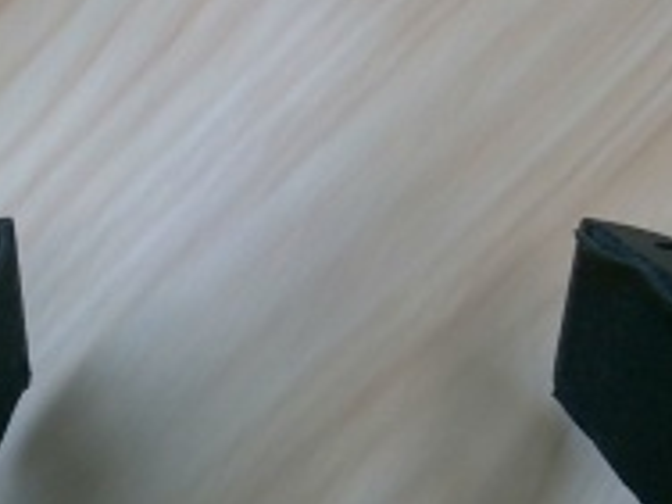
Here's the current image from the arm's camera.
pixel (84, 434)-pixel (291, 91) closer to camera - Pixel (84, 434)
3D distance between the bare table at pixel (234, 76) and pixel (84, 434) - 3 inches
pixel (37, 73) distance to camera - 6 inches
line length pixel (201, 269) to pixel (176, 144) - 1 inch
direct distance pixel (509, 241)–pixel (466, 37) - 2 inches
